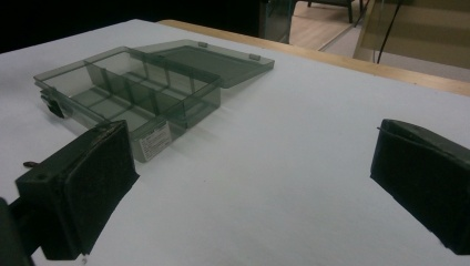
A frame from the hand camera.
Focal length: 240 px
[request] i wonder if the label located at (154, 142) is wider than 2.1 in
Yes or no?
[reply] no
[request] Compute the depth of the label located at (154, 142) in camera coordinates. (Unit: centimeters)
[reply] approx. 23.4 cm
